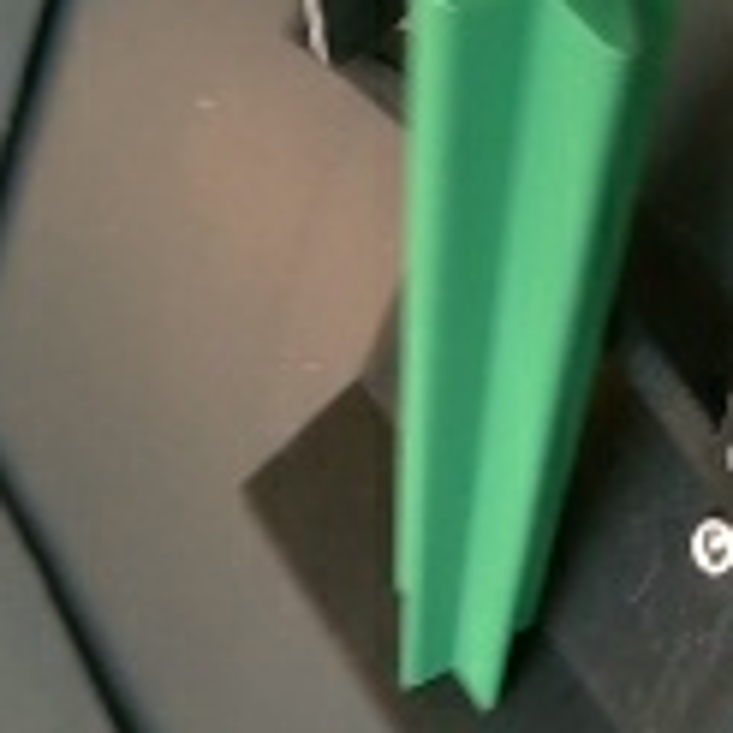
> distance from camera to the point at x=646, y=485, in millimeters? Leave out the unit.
208
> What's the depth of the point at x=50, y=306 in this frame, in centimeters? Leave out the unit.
36.6
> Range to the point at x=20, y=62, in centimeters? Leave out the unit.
35.6
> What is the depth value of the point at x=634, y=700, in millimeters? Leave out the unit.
213
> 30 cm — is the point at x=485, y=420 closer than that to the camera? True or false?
true
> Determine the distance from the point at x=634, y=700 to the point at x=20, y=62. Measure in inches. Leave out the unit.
10.8
